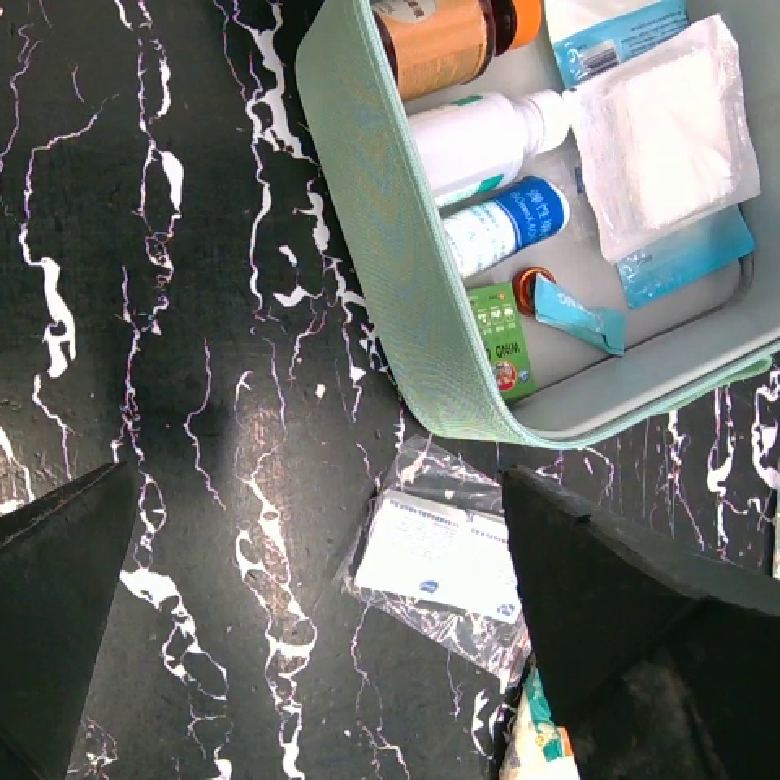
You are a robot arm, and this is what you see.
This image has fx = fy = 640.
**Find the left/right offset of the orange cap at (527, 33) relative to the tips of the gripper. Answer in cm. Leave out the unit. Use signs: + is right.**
9.9

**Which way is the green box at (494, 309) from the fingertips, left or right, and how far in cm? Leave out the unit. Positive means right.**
8.7

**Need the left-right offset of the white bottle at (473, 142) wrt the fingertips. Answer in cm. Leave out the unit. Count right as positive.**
6.9

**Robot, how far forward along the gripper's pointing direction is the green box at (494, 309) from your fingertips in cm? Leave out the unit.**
15.6

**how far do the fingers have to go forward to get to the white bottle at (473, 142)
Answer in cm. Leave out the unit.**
19.0

